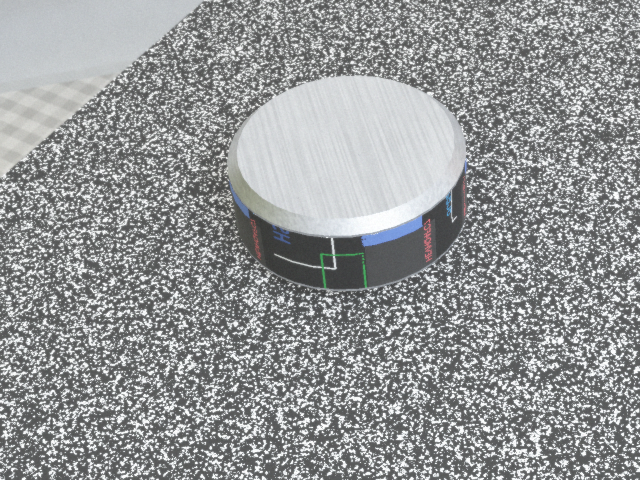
**What is the distance between the camera and the point at (583, 165)?**
~532mm.

**From this vantage point, how far off is the point at (561, 385)?**
~458mm.

**If I drew a straight line from the point at (419, 241) to the point at (274, 431), how long would it be?**
~83mm.

**I need to know which of the can at (349, 183) and the point at (562, 37) is farther from the camera.**
The point at (562, 37).

**Depth reading at the point at (357, 334)?**
~482mm.

**Based on this photo, what's the distance between the point at (583, 165) and the can at (349, 183)?**
~101mm.

**Q: distance between the point at (562, 37) and the point at (357, 334)?**
~181mm.

**How far from the camera would you say the point at (289, 93) is?**
~522mm.

